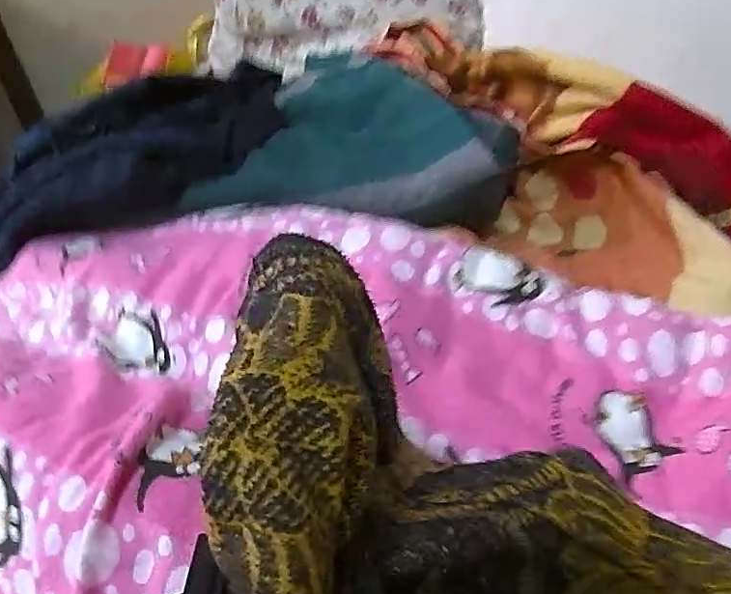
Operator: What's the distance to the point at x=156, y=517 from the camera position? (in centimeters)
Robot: ~18.4 centimetres
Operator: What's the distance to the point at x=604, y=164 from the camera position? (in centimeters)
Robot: ~44.4 centimetres
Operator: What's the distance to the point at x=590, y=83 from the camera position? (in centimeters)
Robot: ~42.9 centimetres
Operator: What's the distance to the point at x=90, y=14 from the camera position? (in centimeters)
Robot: ~123.4 centimetres
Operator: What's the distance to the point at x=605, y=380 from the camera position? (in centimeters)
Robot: ~29.0 centimetres
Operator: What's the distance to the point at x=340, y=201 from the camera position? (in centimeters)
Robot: ~40.2 centimetres
